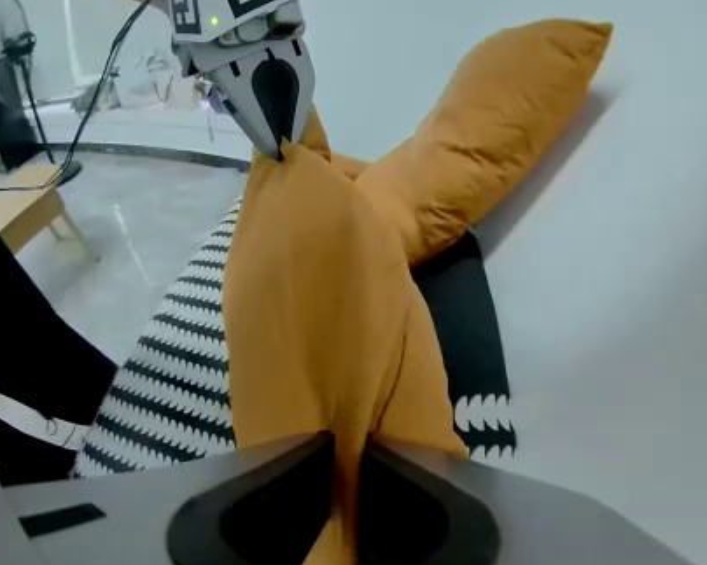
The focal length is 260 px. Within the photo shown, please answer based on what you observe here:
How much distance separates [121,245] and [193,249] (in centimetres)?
43.2

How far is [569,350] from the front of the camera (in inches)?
10.07

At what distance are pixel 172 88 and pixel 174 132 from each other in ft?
0.976

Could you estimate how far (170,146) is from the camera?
154.8 centimetres

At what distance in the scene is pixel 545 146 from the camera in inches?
13.12

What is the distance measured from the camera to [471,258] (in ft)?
1.660

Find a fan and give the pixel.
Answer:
(2,34)

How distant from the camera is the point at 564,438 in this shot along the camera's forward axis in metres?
0.219

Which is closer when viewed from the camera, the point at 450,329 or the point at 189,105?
the point at 450,329

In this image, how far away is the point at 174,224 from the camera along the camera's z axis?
1223 millimetres

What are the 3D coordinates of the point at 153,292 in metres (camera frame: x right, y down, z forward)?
(-0.862, 0.035, 0.970)

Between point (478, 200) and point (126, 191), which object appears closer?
point (478, 200)

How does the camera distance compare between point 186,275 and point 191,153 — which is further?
point 191,153

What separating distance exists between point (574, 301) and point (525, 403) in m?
0.143

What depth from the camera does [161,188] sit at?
1400mm

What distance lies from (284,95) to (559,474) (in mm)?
491

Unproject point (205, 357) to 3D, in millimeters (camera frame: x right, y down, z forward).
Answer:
(-305, 153, 486)

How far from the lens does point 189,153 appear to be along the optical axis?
5.129 ft
